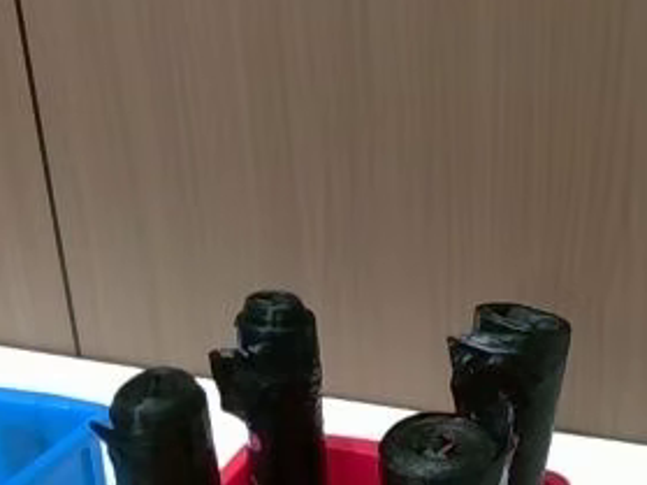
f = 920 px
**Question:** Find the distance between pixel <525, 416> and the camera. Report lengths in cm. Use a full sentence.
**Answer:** The range from the camera to pixel <525, 416> is 40.4 cm.

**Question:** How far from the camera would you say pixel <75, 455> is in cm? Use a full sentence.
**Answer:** In this image, the depth of pixel <75, 455> is roughly 53.6 cm.

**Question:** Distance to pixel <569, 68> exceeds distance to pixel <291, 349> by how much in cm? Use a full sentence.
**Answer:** The extra depth of pixel <569, 68> over pixel <291, 349> is 10.5 cm.

